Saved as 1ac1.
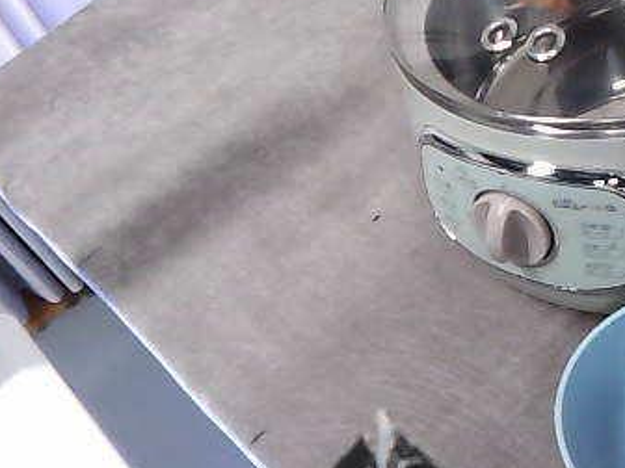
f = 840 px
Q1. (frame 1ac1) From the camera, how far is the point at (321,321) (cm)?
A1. 48.2 cm

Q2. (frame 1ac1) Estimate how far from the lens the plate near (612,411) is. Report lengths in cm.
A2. 35.3 cm

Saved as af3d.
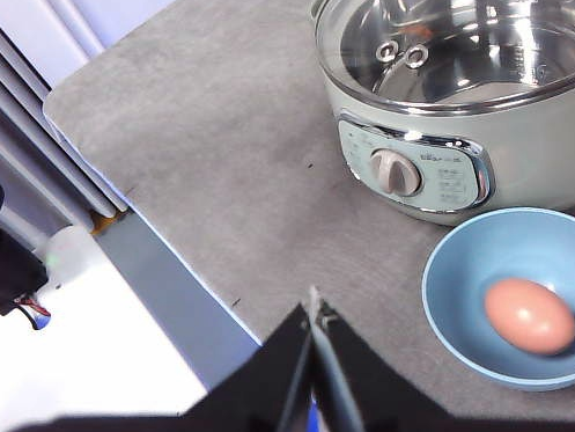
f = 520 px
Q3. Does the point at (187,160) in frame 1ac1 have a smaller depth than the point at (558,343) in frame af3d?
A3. No

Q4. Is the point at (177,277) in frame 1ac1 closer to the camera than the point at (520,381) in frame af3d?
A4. No

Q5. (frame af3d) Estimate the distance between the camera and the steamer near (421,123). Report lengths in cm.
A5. 32.3 cm

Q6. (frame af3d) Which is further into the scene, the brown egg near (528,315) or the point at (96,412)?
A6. The point at (96,412)

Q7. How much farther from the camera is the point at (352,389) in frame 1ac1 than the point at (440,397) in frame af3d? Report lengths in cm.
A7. 9.9 cm

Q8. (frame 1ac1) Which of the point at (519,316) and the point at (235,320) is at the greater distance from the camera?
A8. The point at (235,320)

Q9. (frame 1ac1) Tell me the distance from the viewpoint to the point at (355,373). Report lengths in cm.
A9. 44.8 cm

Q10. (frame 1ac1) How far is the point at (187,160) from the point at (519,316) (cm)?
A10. 30.1 cm

